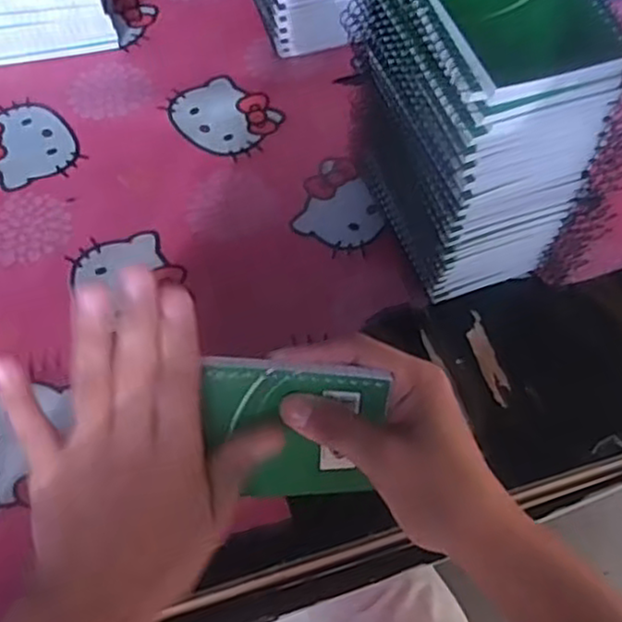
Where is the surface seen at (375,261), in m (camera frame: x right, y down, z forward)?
(0.048, -0.037, 0.529)

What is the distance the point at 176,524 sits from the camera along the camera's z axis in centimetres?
35.3

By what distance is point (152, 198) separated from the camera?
0.557 m

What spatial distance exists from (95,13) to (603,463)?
52.4cm

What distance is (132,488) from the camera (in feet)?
1.136

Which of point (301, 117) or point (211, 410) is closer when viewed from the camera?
point (211, 410)

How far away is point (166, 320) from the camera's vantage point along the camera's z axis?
343mm

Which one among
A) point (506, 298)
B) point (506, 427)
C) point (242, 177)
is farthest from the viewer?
point (242, 177)

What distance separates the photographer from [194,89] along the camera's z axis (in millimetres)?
613

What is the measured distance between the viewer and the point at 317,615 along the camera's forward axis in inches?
21.02

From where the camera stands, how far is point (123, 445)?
34.6cm

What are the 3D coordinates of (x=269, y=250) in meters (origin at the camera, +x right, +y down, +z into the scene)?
(-0.030, -0.045, 0.538)

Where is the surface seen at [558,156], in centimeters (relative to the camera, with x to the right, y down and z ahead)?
(13.9, -8.6, 39.7)

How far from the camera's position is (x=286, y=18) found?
0.593m

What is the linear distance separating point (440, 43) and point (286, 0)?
0.268 meters

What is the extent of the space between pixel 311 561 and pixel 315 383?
14.0 centimetres

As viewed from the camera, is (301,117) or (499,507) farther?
(301,117)

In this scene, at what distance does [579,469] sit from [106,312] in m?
0.312

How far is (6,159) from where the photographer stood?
57.8cm

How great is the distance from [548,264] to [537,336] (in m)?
0.058

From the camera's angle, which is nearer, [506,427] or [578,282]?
[506,427]

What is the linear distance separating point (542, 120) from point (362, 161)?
0.204 meters

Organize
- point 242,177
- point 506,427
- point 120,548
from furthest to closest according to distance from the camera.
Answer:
point 242,177 > point 506,427 > point 120,548
